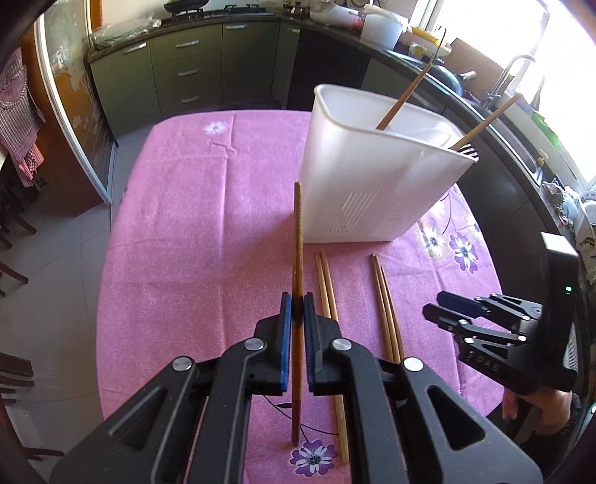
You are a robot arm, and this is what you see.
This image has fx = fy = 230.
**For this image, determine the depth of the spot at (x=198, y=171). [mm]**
288

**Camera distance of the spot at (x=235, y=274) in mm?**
231

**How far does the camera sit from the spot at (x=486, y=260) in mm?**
300

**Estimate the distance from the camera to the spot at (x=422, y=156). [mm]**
139

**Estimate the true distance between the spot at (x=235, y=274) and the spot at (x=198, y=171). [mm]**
162

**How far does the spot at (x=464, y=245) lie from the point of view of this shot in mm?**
304

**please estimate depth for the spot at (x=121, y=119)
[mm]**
1075

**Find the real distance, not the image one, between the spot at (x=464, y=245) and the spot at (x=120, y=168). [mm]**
1753

